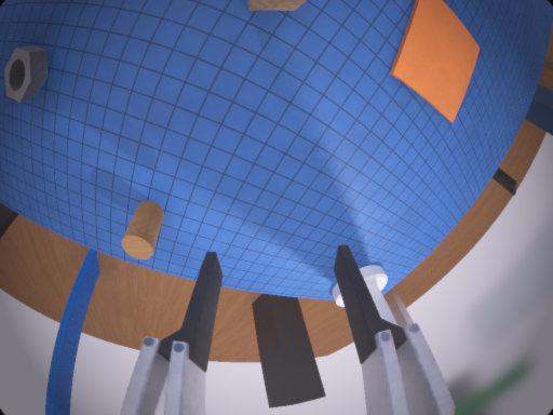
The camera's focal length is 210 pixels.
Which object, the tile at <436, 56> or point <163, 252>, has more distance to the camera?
That would be point <163, 252>.

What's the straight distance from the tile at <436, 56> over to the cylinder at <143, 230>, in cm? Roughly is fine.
Best guess: 27 centimeters.

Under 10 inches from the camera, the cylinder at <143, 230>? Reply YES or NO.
YES

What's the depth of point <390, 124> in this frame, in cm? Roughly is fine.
It's roughly 15 centimeters from the lens.

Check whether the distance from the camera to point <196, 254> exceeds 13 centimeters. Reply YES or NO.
YES

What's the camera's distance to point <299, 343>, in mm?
About 1463 millimeters from the camera.

